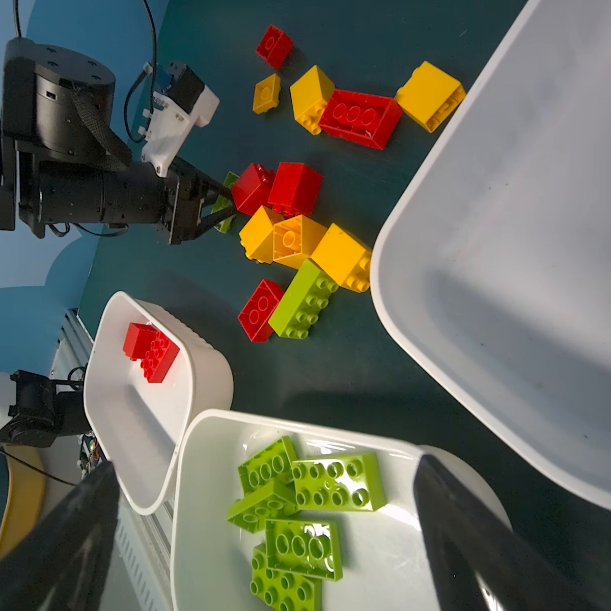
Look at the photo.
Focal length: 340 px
Operator: I need the approach-axis distance from the fingertips to the yellow brick @ <342, 255>.
Robot: 7.0 inches
Operator: Find the left/right offset of the yellow brick @ <342, 255> relative to the tips of the gripper.
Robot: 2.6 inches to the right
Operator: Check the distance from my fingertips to the yellow lego @ <431, 94>.
Robot: 10.5 inches
